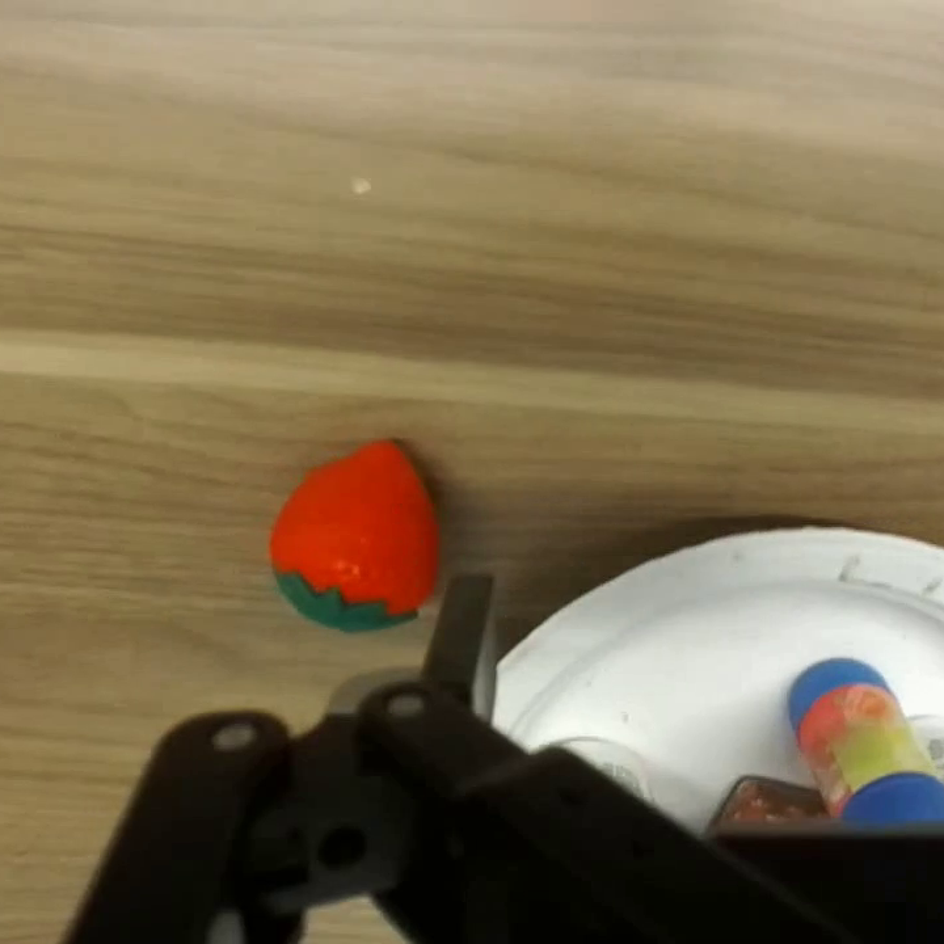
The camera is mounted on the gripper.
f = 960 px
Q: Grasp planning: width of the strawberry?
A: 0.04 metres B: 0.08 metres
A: A
